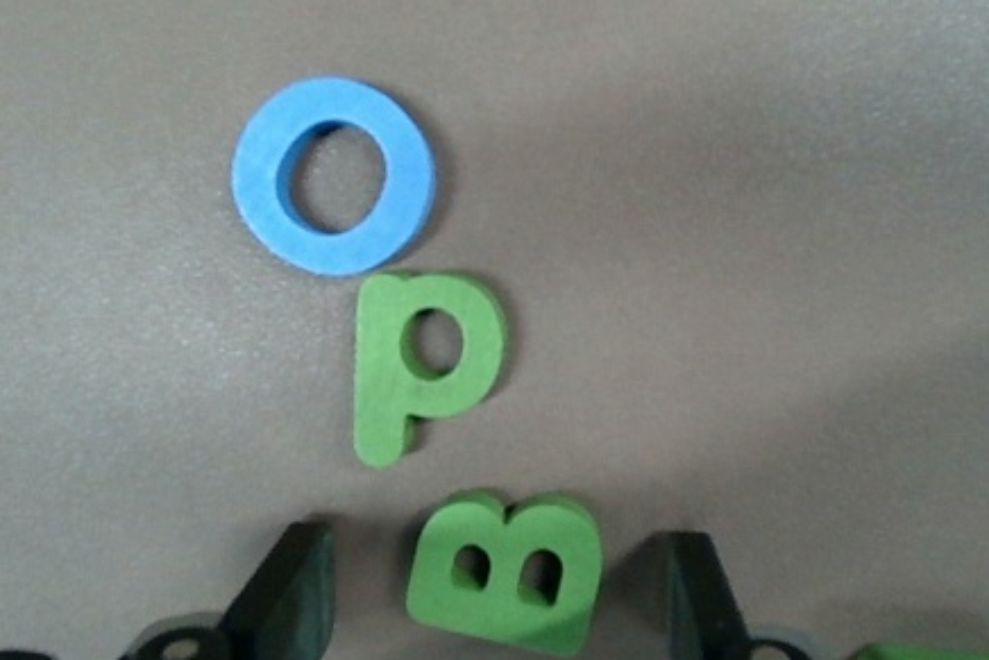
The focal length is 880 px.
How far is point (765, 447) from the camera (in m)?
0.152
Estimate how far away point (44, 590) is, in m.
0.155
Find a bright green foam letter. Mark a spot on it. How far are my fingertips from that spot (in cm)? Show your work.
Where the fingertips would meet: at (496, 593), depth ≈ 16.4 cm
Bright green foam letter: at (470, 586), depth ≈ 15.1 cm
Ahead = object depth - fingertip depth = 15.1 - 16.4 = -1.3 cm
Right of the fingertips ≈ -0.4 cm
Down from the fingertips ≈ -0.6 cm
Distance = sqrt(ahead^2 + right^2 + down^2) = sqrt((-1.3)^2 + (-0.4)^2 + (-0.6)^2) = 1.5 cm
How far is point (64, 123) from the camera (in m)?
0.151
